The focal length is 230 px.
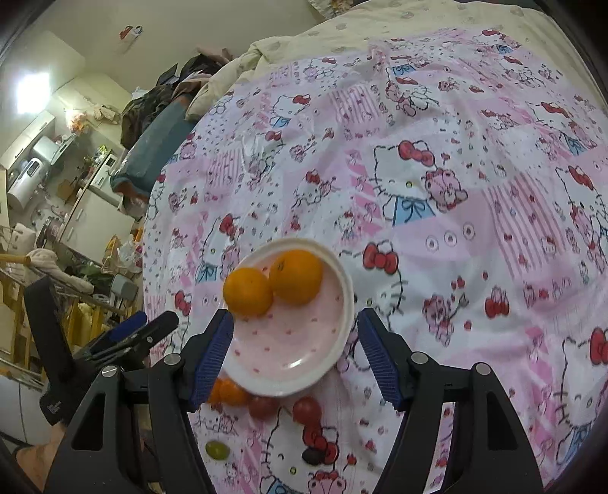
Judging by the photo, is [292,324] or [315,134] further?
[315,134]

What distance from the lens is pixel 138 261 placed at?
170.1 cm

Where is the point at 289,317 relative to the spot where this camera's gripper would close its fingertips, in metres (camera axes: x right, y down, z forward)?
(-0.008, 0.043, 0.153)

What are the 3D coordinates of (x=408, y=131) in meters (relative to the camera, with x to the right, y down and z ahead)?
(0.165, -0.176, 0.278)

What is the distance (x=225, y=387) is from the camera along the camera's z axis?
24.6 cm

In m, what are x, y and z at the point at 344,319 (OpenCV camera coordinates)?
(0.050, 0.067, 0.226)

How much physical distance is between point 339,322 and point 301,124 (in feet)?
1.22

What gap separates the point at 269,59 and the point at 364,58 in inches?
14.43

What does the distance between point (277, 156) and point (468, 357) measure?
1.366 feet

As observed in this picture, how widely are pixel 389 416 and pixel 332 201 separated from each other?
0.881 feet

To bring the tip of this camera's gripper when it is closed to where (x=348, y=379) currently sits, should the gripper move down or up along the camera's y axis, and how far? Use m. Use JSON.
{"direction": "down", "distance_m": 0.088}

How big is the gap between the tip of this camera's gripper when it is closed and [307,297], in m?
0.13

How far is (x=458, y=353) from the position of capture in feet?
0.54

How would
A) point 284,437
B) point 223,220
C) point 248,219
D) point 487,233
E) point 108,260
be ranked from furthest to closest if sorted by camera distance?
1. point 108,260
2. point 223,220
3. point 248,219
4. point 284,437
5. point 487,233

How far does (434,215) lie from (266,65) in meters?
0.75

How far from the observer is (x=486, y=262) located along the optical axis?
175mm

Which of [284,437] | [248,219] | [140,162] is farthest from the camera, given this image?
[140,162]

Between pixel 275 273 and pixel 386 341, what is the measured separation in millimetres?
189

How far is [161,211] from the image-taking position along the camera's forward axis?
485 millimetres

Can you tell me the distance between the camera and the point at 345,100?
359 millimetres

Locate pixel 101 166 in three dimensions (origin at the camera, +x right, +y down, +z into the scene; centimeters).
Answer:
(-225.3, -100.8, 190.0)

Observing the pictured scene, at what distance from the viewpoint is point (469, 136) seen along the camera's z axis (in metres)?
0.21

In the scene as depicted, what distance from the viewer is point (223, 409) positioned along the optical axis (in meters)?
0.26

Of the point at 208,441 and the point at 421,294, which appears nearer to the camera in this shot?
the point at 421,294

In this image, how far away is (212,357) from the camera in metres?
0.08

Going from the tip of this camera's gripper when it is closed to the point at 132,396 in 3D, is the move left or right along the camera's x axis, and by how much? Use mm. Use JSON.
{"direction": "left", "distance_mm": 56}
